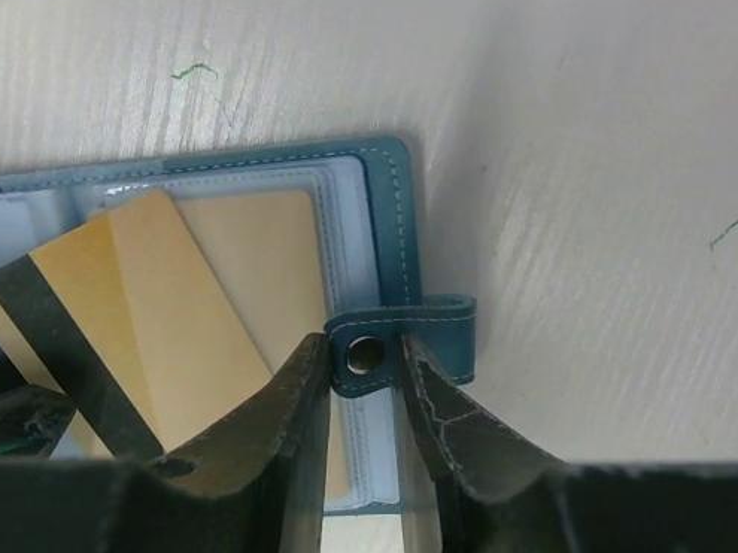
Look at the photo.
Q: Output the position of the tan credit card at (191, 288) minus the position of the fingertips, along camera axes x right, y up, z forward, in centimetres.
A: (-4.1, 1.3, 0.8)
